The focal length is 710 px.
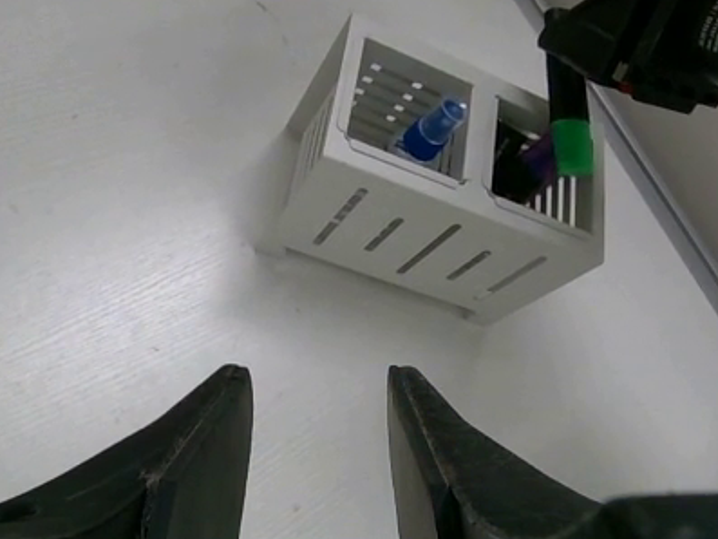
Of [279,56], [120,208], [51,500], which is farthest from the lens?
[279,56]

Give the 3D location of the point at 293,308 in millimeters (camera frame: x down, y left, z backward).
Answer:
(27, 44, -482)

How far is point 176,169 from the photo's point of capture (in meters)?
0.485

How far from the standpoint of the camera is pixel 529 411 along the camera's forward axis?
53.2 cm

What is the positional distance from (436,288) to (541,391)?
0.410ft

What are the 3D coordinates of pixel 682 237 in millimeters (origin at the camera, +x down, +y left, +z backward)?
(-30, -314, -692)

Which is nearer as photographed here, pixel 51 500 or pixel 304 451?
pixel 51 500

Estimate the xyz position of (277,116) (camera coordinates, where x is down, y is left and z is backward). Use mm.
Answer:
(-114, 61, -535)

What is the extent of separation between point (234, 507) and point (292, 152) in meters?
0.425

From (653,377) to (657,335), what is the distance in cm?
4.0

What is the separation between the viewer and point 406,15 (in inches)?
24.77

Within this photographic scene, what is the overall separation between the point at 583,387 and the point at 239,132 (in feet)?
1.084

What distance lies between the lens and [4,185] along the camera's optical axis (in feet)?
1.421

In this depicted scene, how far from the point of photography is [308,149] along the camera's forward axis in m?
0.446

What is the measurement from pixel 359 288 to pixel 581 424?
0.207 metres

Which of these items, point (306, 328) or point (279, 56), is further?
point (279, 56)

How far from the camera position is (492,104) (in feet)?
1.464

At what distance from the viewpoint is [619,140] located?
709 millimetres

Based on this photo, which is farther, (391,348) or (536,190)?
(391,348)

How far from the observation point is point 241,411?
5.28 inches

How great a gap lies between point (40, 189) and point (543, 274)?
32.5 cm

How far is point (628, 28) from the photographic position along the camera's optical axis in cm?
37.4

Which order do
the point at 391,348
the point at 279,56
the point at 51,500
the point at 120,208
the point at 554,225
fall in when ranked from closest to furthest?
the point at 51,500 < the point at 554,225 < the point at 120,208 < the point at 391,348 < the point at 279,56
